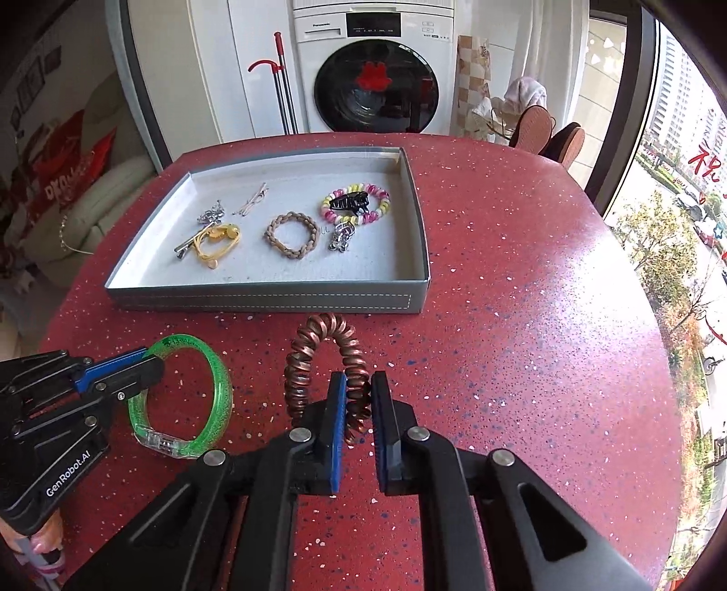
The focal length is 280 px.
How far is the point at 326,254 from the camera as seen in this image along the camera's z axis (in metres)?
0.233

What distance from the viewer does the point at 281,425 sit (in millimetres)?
160

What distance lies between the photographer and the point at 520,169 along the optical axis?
33.1 cm

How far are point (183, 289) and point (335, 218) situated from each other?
0.147m

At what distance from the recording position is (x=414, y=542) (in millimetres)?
115

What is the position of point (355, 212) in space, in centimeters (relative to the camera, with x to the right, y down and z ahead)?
(-0.1, -9.2, 25.3)

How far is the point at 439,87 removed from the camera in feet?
2.680

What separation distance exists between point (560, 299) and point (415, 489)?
22.3 cm

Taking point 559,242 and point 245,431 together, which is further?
point 559,242

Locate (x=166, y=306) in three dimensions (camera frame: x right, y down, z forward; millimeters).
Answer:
(-165, -4, 205)

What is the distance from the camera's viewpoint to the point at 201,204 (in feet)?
1.004

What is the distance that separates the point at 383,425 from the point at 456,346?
0.122m

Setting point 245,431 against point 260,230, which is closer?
point 245,431

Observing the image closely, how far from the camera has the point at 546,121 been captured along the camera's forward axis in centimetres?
49.5

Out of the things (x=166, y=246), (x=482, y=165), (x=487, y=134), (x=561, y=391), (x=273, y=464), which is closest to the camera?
(x=273, y=464)

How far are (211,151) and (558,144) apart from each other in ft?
2.968

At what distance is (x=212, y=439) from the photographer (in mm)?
124
